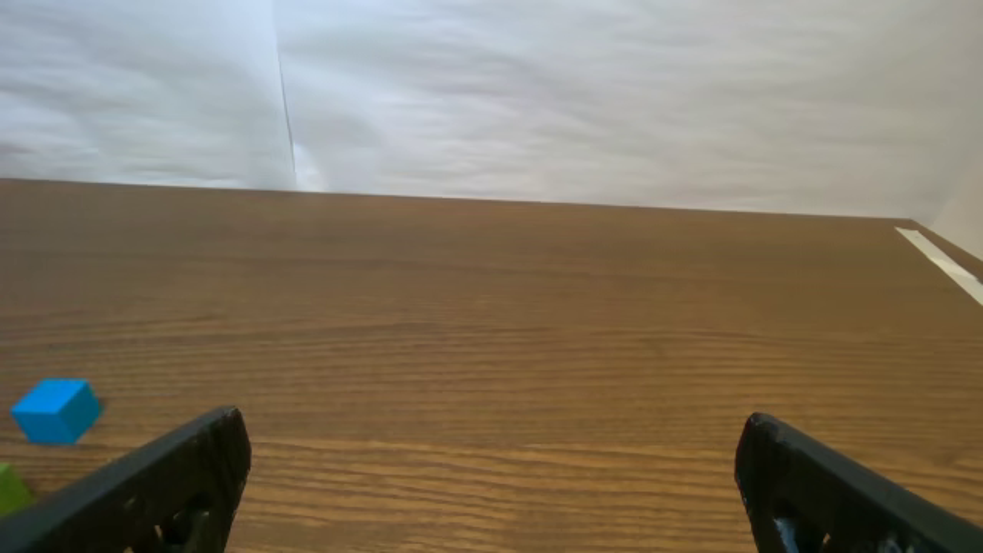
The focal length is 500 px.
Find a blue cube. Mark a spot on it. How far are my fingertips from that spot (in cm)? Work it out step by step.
Where the fingertips would meet: pixel (490, 436), depth ≈ 9.9 cm
Blue cube: pixel (57, 410), depth ≈ 28.8 cm
Forward = object depth − fingertip depth = 28.8 − 9.9 = 18.9 cm
Right of the fingertips ≈ -25.0 cm
Down from the fingertips ≈ 4.4 cm
Straight-line distance = √(forward² + right² + down²) = √(18.9² + (-25.0)² + 4.4²) = 31.6 cm
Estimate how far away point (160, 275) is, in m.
0.457
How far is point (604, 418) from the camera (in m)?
0.338
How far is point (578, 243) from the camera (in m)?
0.554
